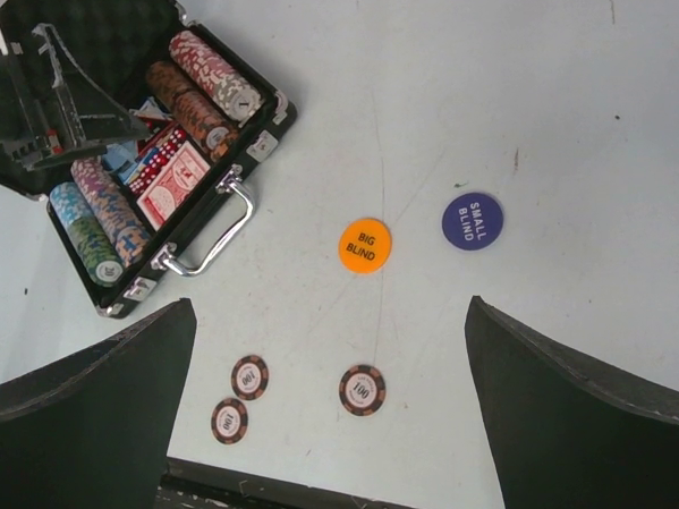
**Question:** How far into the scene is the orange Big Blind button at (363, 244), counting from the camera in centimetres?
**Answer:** around 43.0 centimeters

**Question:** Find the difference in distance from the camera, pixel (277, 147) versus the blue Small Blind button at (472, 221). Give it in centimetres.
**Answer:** around 11.1 centimeters

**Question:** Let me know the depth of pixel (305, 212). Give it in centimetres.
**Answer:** around 46.6 centimeters

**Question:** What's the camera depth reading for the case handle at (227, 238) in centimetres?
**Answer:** around 49.4 centimeters

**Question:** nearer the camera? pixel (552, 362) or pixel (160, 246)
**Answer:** pixel (552, 362)

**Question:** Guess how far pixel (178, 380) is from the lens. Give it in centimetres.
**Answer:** around 13.3 centimeters

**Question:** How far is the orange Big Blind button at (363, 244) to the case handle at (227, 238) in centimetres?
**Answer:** around 14.9 centimeters

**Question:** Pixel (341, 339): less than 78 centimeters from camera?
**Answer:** yes

